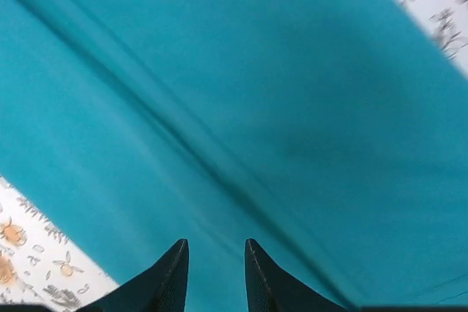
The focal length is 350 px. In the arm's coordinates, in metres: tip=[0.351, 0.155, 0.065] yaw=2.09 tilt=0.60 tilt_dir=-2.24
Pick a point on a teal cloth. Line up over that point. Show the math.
Teal cloth: pixel (292, 117)
Where the gripper would land: (238, 209)
Offset right in the picture ≈ 0.027 m
Offset up in the picture ≈ 0.050 m
Picture right, in the arm's axes = (cos(yaw), sin(yaw)) = (cos(2.09), sin(2.09)) = (-0.496, 0.868)
Picture up, in the arm's axes = (-sin(yaw), cos(yaw)) = (-0.868, -0.496)
Move = offset right × picture right + offset up × picture up = 0.027 × (-0.496, 0.868) + 0.050 × (-0.868, -0.496) = (-0.057, -0.001) m
Goal = tip + move = (0.351, 0.155) + (-0.057, -0.001) = (0.294, 0.154) m
Length of the move = √((-0.057)² + (-0.001)²) = 0.057 m
Already lined up (within 0.02 m)? 0.057 ≥ 0.02, so no
